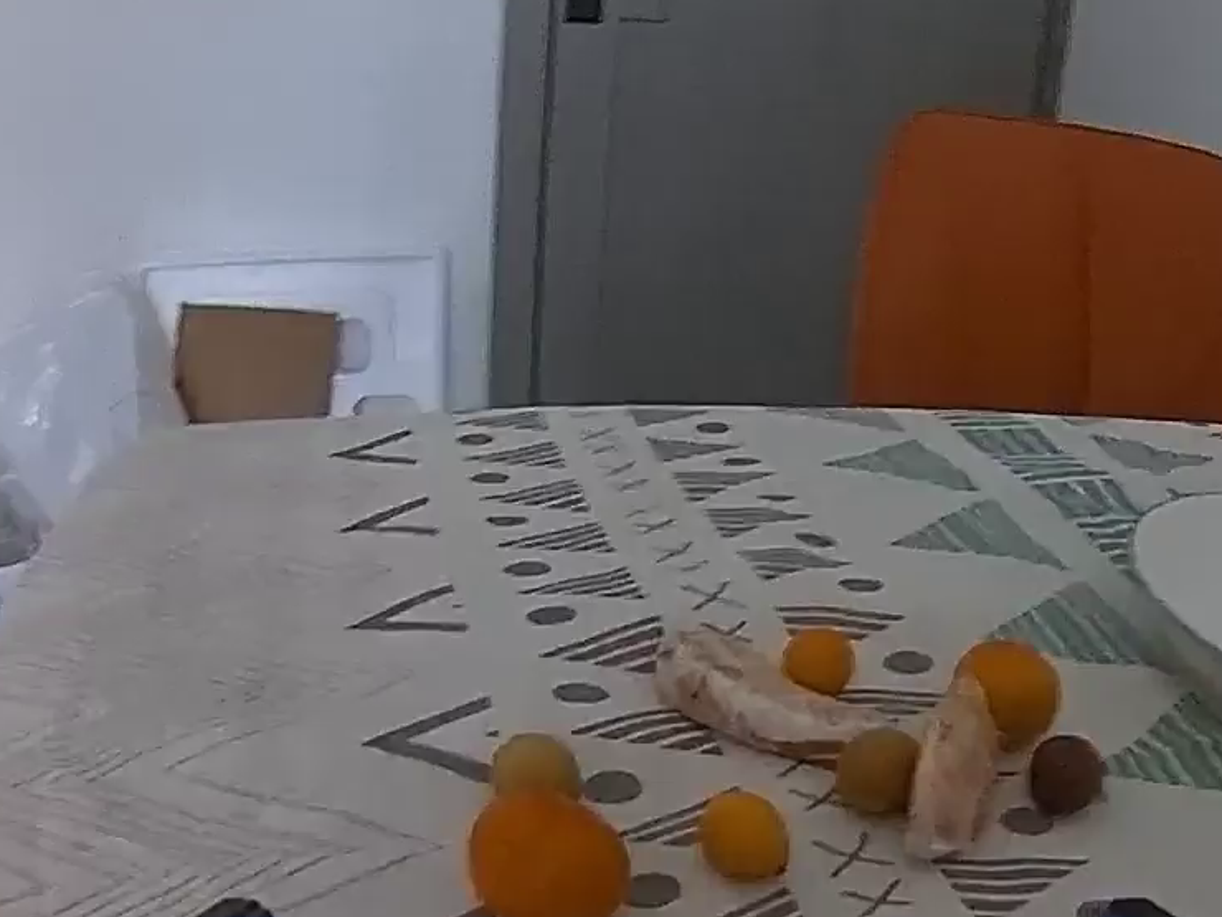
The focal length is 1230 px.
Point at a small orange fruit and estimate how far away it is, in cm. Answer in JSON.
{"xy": [542, 859], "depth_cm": 30.1}
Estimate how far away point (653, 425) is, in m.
0.636
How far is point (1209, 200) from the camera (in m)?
0.951
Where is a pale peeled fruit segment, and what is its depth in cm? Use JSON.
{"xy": [717, 681], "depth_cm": 39.5}
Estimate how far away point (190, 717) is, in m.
0.378
